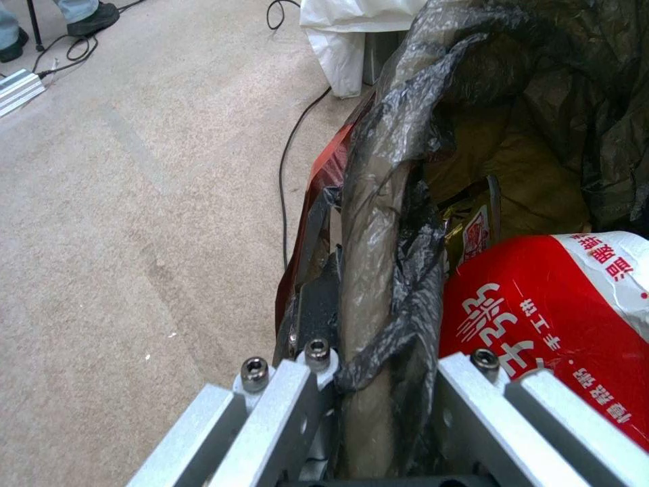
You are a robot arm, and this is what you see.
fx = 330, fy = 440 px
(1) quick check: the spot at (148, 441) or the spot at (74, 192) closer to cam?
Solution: spot at (148, 441)
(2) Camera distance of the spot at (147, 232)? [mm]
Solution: 611
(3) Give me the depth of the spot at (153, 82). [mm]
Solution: 978
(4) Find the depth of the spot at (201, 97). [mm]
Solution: 899
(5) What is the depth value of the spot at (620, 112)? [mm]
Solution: 178
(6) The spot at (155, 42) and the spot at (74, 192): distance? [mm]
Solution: 646
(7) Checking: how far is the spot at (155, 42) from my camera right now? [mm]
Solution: 1154
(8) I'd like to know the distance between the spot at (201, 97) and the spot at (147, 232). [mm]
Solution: 406
